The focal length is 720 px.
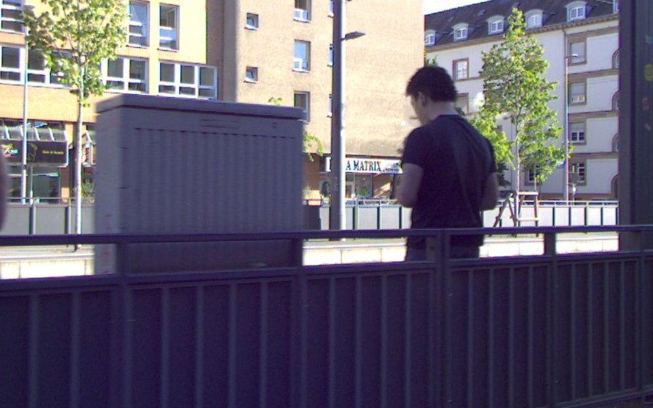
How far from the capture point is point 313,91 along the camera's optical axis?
132ft

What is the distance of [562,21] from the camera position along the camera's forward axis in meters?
61.9

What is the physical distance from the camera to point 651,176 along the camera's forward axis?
171 inches

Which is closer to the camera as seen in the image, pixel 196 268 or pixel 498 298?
pixel 196 268

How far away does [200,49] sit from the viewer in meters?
37.0

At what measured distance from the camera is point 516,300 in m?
3.46

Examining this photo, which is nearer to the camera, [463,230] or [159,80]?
[463,230]

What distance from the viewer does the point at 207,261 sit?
2.58 meters

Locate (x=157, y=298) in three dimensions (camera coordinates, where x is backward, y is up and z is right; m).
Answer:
(-9.14, -1.17, -2.18)

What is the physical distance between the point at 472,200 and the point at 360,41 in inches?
1573

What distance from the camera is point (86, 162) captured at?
2570 mm

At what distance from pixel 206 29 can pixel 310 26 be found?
6.27 meters

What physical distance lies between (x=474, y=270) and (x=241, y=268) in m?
1.20

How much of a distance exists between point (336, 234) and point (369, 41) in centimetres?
4100

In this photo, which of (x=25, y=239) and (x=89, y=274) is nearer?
(x=25, y=239)

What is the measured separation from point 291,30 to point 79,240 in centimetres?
3830

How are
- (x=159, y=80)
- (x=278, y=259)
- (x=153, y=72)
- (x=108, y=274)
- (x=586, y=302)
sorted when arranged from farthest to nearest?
(x=159, y=80), (x=153, y=72), (x=108, y=274), (x=586, y=302), (x=278, y=259)

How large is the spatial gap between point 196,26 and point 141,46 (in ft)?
10.9

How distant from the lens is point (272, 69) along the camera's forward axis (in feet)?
128

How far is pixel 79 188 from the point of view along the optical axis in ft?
8.38

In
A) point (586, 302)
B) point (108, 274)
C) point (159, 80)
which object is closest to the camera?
point (586, 302)

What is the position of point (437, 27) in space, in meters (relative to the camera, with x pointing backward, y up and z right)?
(-72.15, 16.70, 10.74)

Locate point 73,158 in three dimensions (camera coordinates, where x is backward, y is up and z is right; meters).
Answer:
(-2.52, 0.16, -0.91)
